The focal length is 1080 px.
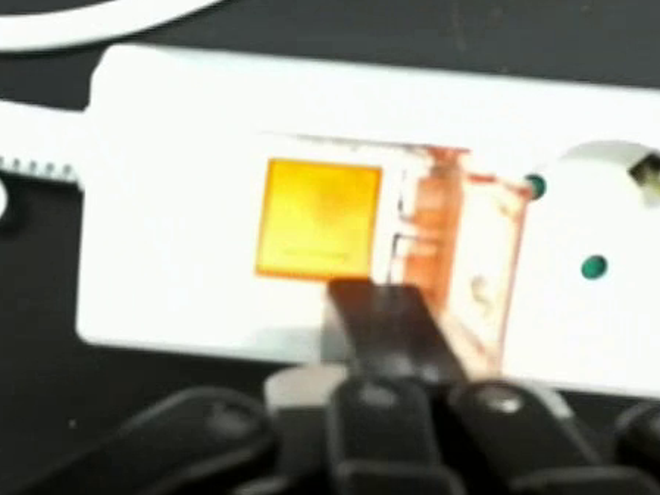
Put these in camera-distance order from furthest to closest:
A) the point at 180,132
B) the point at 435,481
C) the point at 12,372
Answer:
the point at 12,372, the point at 180,132, the point at 435,481

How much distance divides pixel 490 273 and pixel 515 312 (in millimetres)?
11

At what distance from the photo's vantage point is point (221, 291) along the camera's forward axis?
7.12 inches

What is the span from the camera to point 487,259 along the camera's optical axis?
0.180m

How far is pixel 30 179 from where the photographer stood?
0.691ft

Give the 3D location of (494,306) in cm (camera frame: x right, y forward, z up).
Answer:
(2.6, 18.0, -1.0)

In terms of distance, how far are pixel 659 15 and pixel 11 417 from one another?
153mm

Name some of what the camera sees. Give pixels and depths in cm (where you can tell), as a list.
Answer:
- open socket (635, 273): 18.9 cm
- extension cable (166, 251)

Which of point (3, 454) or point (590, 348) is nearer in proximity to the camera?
point (590, 348)

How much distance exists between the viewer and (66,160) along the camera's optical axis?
0.628 ft

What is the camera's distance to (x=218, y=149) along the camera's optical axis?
0.578 ft

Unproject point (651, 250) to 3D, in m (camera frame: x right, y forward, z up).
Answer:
(0.053, 0.188, 0.000)

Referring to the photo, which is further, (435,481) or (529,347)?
(529,347)

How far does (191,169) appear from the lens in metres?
0.176

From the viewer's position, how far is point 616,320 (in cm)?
19.0

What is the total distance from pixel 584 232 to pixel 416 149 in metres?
0.032

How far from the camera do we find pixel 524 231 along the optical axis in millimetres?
181
